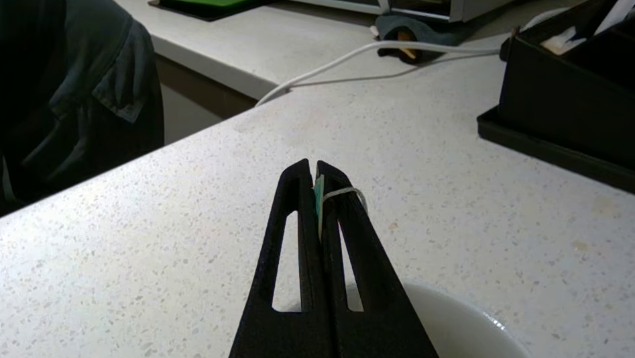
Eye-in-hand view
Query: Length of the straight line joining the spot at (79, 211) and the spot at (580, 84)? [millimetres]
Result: ~398 mm
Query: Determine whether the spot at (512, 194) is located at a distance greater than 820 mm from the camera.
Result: no
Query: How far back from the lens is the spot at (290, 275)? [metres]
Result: ~0.283 m
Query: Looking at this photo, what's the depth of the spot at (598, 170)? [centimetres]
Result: ~34.7 cm
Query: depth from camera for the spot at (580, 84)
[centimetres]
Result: ~33.3 cm
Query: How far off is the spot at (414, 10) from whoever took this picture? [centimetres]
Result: ~61.2 cm
